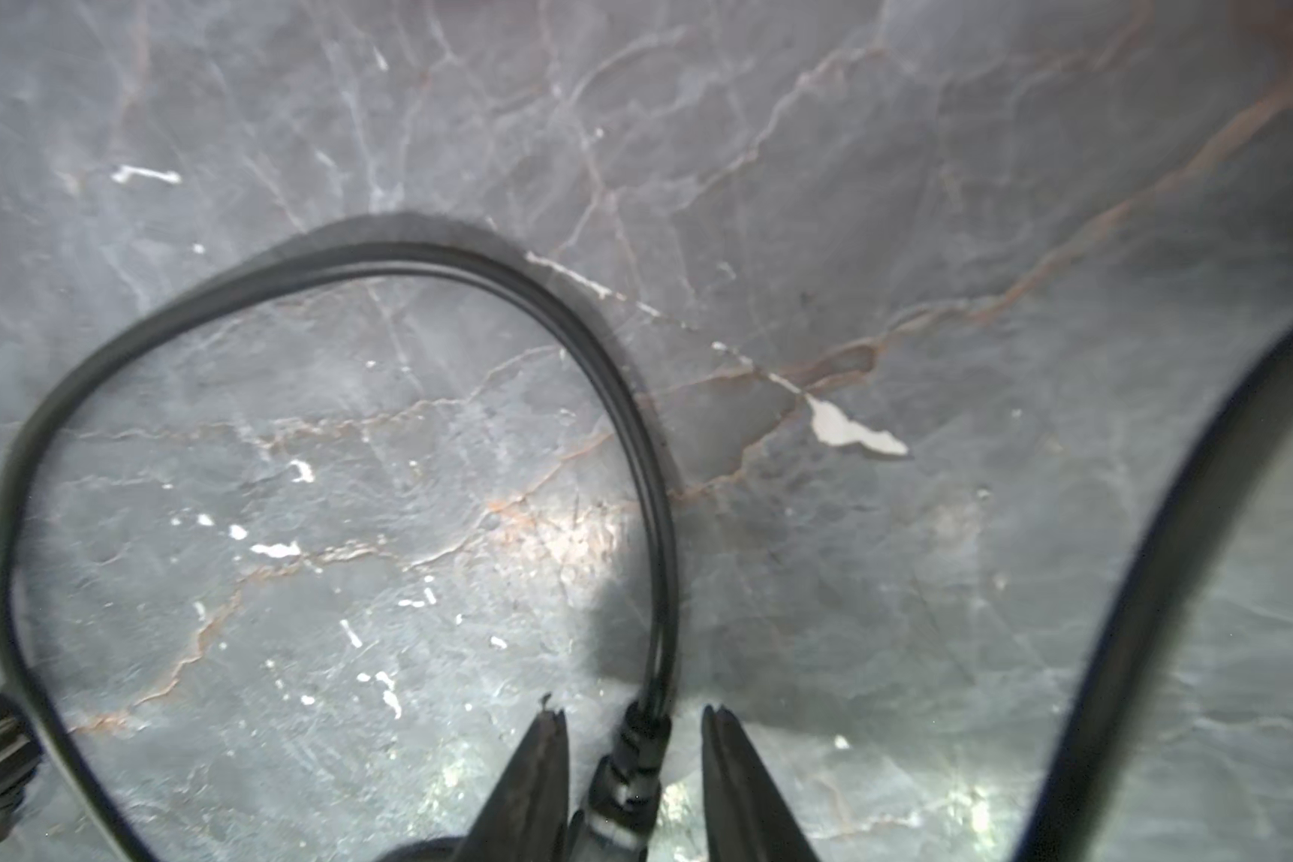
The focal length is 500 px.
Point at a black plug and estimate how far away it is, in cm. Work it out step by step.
Position in the image: (613, 824)
Opposite edges: (585, 798), (657, 815)
Apparent size = √((657 − 585)² + (815 − 798)²) = 74 px
Real size ≈ 1.5 cm
Depth = focal length × real size ÷ apparent size = 500 × 1.5 ÷ 74 = 10.1 cm
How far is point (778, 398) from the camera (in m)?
0.081
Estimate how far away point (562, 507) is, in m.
0.096
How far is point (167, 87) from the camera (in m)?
0.088
